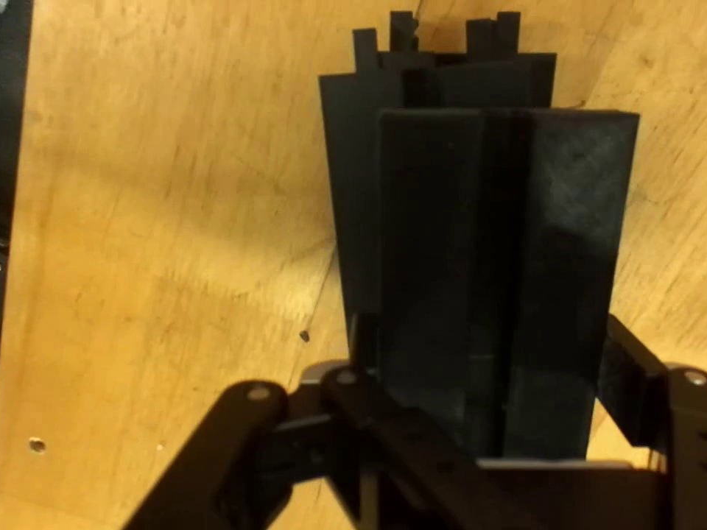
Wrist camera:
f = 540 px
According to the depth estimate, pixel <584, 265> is 13.6 cm from the camera.
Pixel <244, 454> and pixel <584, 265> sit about 9.5 cm from each other.
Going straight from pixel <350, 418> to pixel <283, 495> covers 2.7 cm.
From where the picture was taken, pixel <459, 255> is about 13.6 cm away.
